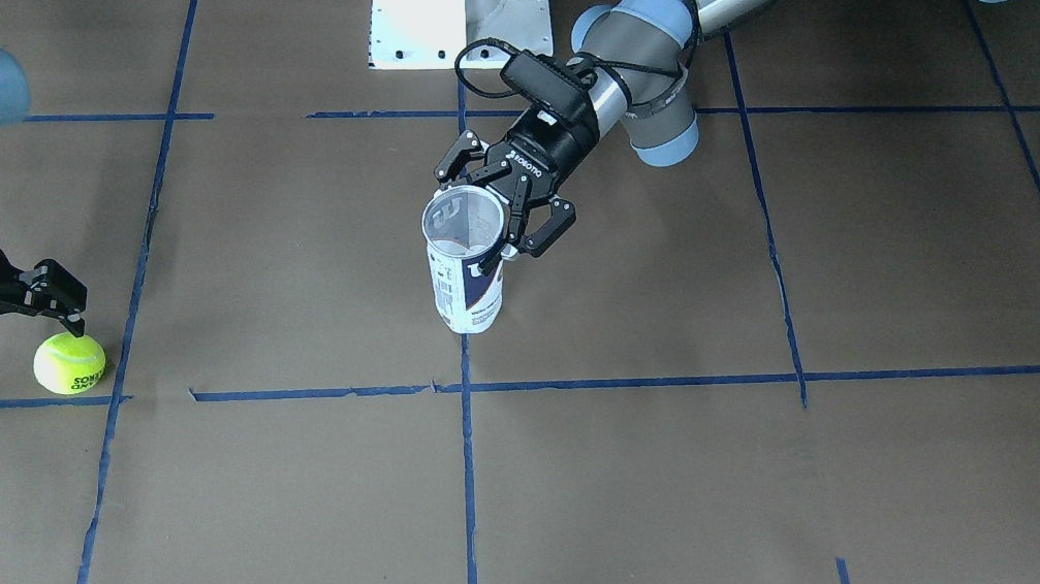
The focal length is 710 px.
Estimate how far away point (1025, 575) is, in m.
0.776
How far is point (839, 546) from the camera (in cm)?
77.9
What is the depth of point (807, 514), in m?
0.790
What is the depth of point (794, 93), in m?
1.037
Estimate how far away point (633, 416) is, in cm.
83.3
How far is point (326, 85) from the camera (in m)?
1.010
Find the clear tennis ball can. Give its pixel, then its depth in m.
(463, 223), 0.738 m
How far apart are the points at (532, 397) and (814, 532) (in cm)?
34.3
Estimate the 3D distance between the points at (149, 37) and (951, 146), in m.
1.157
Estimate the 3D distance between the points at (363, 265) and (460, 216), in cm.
21.8
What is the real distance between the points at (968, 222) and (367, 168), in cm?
81.6
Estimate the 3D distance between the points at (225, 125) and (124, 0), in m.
0.292
